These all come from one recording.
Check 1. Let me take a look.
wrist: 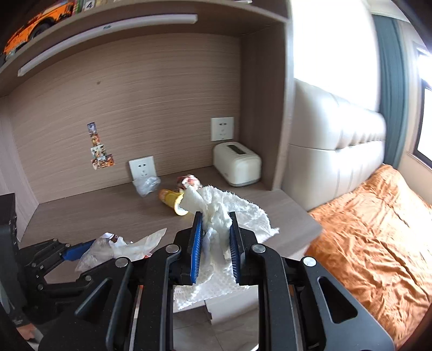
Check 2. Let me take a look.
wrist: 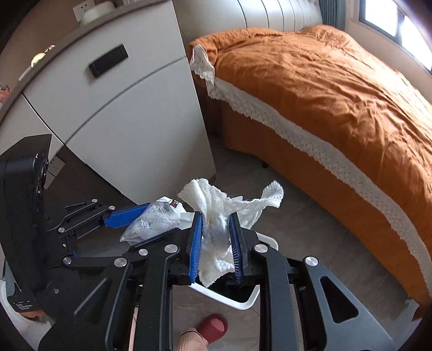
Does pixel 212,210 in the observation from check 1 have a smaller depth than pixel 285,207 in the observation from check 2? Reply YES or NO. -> YES
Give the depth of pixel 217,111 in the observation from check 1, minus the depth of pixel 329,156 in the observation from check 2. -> 0.16 m
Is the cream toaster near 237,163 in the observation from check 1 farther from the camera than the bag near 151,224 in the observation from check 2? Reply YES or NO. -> YES
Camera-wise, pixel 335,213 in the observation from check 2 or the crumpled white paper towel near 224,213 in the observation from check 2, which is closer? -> The crumpled white paper towel near 224,213 in the observation from check 2
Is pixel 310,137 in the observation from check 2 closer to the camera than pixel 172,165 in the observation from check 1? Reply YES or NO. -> YES
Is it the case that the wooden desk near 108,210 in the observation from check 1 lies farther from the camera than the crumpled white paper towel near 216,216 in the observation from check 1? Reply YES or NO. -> YES
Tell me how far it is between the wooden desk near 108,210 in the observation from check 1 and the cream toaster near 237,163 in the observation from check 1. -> Roughly 0.41 m
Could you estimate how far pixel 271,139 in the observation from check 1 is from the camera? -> Roughly 0.45 m
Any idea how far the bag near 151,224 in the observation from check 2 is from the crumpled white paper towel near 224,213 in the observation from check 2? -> Roughly 0.07 m
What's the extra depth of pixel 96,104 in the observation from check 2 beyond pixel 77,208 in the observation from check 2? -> Roughly 0.11 m
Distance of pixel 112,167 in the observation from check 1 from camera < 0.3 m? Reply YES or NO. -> NO
